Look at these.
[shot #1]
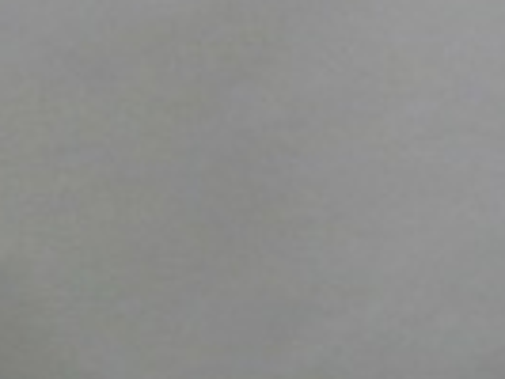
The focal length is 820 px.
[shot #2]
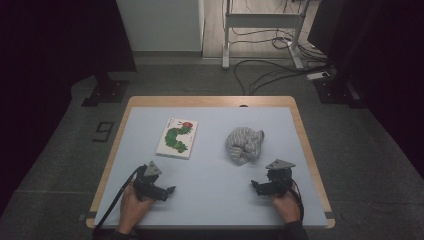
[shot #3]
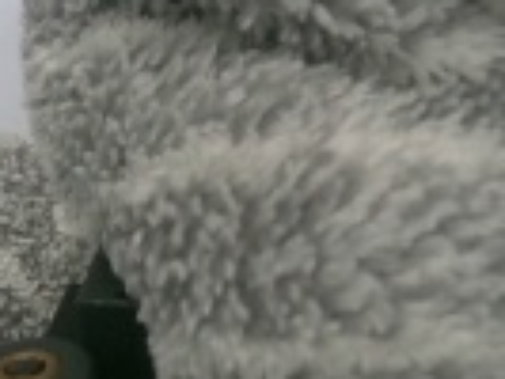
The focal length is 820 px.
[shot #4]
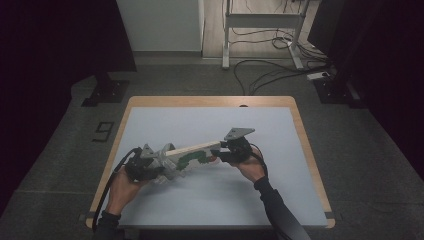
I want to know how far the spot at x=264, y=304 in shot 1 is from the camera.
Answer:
Approximately 95 mm.
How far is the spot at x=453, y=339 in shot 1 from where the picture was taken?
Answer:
Approximately 93 mm.
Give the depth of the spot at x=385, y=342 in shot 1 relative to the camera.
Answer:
Approximately 93 mm.
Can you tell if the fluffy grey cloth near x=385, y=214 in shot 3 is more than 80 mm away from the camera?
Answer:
No.
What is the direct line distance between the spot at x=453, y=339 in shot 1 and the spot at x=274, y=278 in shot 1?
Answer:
Approximately 22 mm.
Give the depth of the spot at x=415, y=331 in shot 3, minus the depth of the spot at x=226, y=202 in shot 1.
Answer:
-37 mm.
